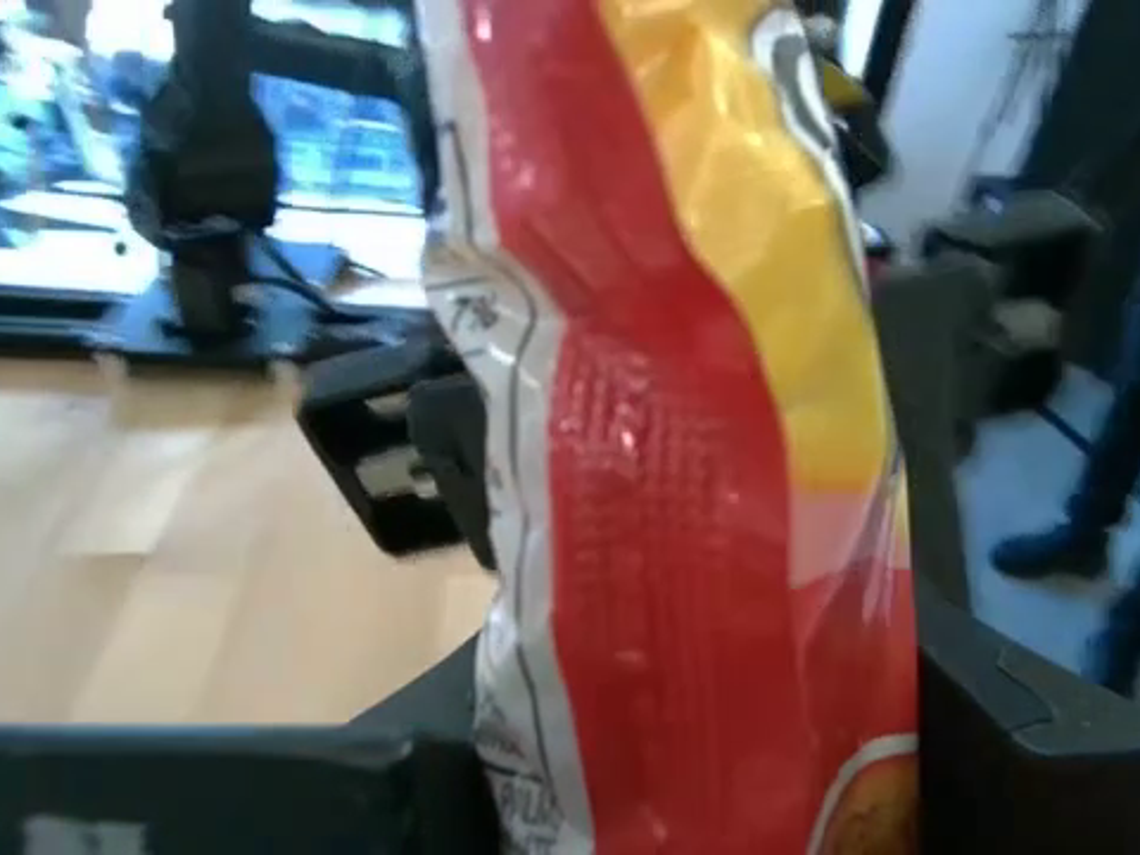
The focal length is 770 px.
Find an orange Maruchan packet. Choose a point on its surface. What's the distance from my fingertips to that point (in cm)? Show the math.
Where the fingertips would meet: at (712, 570), depth ≈ 11.0 cm
Orange Maruchan packet: at (647, 281), depth ≈ 6.2 cm
Ahead = object depth − fingertip depth = 6.2 − 11.0 = -4.8 cm
Right of the fingertips ≈ -1.0 cm
Down from the fingertips ≈ -3.1 cm
Total distance = √(ahead² + right² + down²) = √((-4.8)² + (-1.0)² + (-3.1)²) = 5.8 cm
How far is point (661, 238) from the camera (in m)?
0.06
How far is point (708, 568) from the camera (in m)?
0.06
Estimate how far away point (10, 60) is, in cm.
178.6
